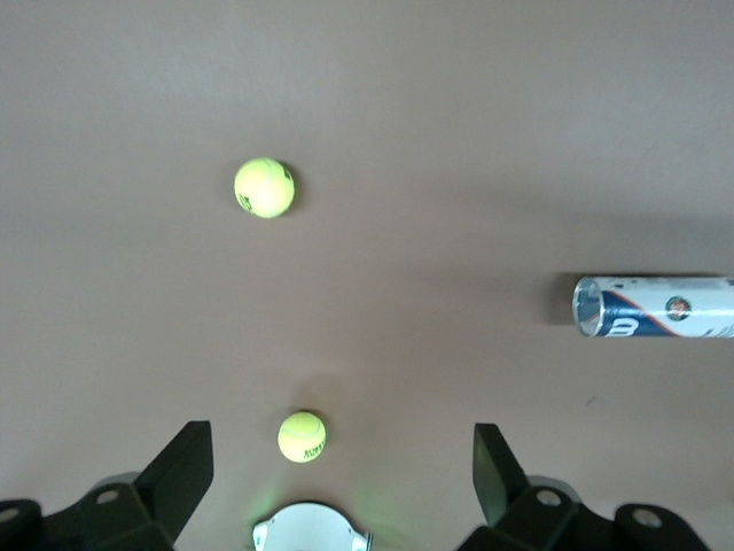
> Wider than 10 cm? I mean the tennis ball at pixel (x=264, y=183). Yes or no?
No
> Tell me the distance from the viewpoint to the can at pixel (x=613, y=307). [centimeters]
52.4 cm
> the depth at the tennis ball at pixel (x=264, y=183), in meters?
0.512 m
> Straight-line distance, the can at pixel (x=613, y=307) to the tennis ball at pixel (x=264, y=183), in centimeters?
43.5 cm
